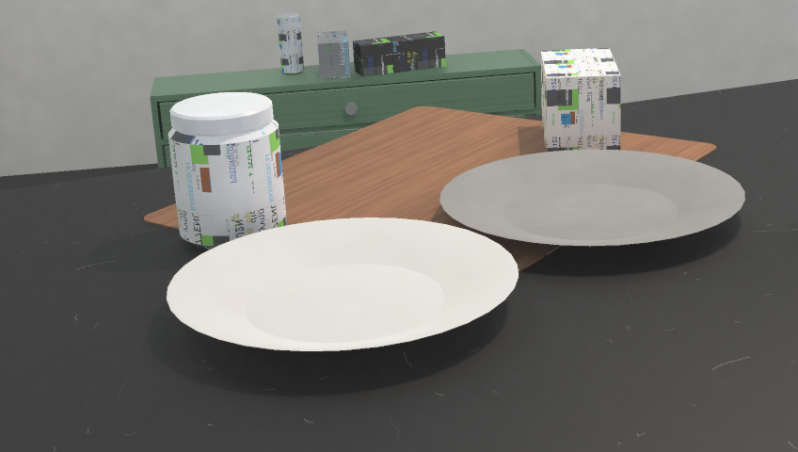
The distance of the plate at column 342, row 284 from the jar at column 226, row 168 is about 0.136 meters.
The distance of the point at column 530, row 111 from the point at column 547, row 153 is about 1.887 meters.
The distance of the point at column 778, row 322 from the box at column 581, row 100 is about 0.381 meters.
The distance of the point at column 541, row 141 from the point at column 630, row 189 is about 0.175 meters.
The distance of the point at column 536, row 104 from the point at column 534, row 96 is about 0.019 meters.
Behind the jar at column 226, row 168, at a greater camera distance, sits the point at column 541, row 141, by 0.259 meters.
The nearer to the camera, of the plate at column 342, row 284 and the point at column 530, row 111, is the plate at column 342, row 284.
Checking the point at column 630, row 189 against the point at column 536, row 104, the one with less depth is the point at column 630, row 189.
